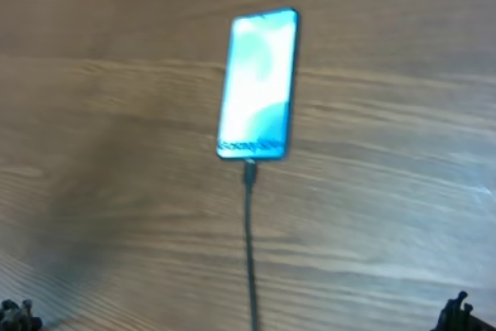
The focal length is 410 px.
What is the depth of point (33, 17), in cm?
65.1
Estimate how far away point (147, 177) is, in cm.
46.9
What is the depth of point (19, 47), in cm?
64.9
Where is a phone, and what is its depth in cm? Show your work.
Position in the image: (259, 77)
Endpoints: (250, 158), (264, 12)
Size in pixels = √((264 − 250)² + (158 − 12)²) = 147 px
Real size ≈ 15.8 cm
Depth = focal length × real size ÷ size in pixels = 410 × 15.8 ÷ 147 = 44.1 cm
